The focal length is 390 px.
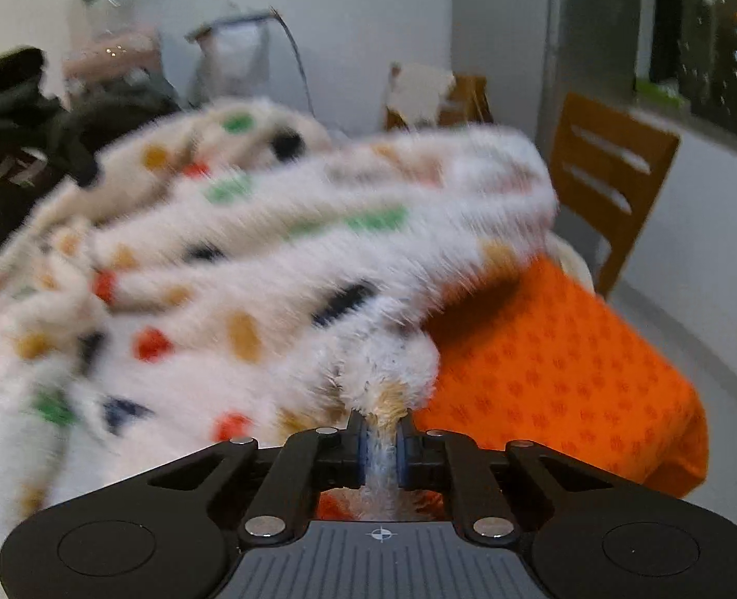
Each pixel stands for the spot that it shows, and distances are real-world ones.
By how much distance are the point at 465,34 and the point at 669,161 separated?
3.170ft

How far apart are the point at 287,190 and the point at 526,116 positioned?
1.15m

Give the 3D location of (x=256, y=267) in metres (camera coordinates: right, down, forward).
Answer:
(-0.074, -0.021, 0.249)

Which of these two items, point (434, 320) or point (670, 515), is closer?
point (670, 515)

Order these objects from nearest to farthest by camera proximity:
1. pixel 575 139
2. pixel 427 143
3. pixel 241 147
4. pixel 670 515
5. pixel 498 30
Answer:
pixel 670 515, pixel 427 143, pixel 241 147, pixel 575 139, pixel 498 30

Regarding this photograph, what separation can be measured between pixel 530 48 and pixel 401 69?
1.469ft

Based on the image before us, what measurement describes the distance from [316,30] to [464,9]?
57.3cm

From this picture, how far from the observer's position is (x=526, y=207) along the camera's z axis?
0.866ft

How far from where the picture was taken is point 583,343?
27.3 centimetres

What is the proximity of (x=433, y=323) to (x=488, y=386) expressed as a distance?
0.07 metres

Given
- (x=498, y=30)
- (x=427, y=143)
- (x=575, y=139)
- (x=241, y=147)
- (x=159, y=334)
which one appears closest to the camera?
(x=159, y=334)

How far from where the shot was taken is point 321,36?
110.3 centimetres

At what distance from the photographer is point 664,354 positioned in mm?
1269

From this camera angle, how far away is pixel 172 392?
0.22 m

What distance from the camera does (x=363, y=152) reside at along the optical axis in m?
0.35

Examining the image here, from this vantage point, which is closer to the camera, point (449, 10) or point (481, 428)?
point (481, 428)

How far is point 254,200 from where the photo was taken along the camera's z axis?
11.52 inches

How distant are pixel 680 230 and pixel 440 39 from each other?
48.56 inches

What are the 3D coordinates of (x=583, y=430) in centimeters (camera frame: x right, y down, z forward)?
(13.6, 8.1, 20.9)

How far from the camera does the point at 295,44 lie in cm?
108.1

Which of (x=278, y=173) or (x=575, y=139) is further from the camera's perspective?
(x=575, y=139)

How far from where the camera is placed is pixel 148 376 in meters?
0.23

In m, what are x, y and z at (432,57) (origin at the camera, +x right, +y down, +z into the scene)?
(0.243, -0.960, 1.312)
